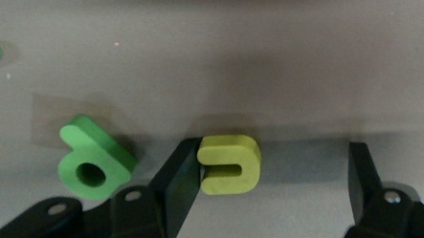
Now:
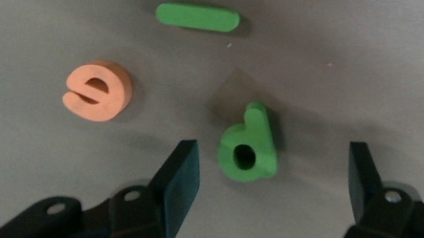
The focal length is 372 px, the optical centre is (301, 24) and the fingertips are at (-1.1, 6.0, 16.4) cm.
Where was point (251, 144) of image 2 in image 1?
[92, 161]
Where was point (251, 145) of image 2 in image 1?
[92, 162]
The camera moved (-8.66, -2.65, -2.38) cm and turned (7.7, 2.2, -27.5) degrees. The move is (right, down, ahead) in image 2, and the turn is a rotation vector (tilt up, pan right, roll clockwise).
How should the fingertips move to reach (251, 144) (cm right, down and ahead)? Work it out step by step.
Match in image 1: (92, 161)
Lens distortion: small
With the camera's turn undone = (92, 161) rotated by (-7.7, -2.2, 27.5) degrees = (9, 97)
Parallax in x = 9 - 251 = -242 px
Pixels from centre = 9 - 301 = -292 px
Depth = (focal length * move right - pixels from centre * move ahead) / parallax = (372 * (-8.66) - (-292) * (-2.38)) / (-242) = (-3221.52 - 694.96) / (-242) = -3916.48 / (-242) = 16.2 cm
Right of the camera = (x - centre x) * depth / focal length = (251 - 301) * 16.2 / 372 = -2.2 cm
Down from the camera = (y - centre y) * depth / focal length = (144 - 24) * 16.2 / 372 = 5.2 cm
From the fingertips = (right, down, depth) - fingertips = (-2.2, 5.2, 16.2) - (-1.1, 6.0, 16.4) = (-1.1, -0.8, -0.2) cm
Between the fingers? yes
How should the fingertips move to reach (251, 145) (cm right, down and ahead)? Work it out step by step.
Match in image 1: (92, 162)
Lens distortion: small
With the camera's turn undone = (92, 162) rotated by (-7.7, -2.2, 27.5) degrees = (8, 98)
Parallax in x = 8 - 251 = -243 px
Pixels from centre = 8 - 301 = -293 px
Depth = (focal length * move right - pixels from centre * move ahead) / parallax = (372 * (-8.66) - (-293) * (-2.38)) / (-243) = (-3221.52 - 697.34) / (-243) = -3918.86 / (-243) = 16.1 cm
Right of the camera = (x - centre x) * depth / focal length = (251 - 301) * 16.1 / 372 = -2.2 cm
Down from the camera = (y - centre y) * depth / focal length = (145 - 24) * 16.1 / 372 = 5.2 cm
From the fingertips = (right, down, depth) - fingertips = (-2.2, 5.2, 16.1) - (-1.1, 6.0, 16.4) = (-1.1, -0.8, -0.3) cm
Between the fingers? yes
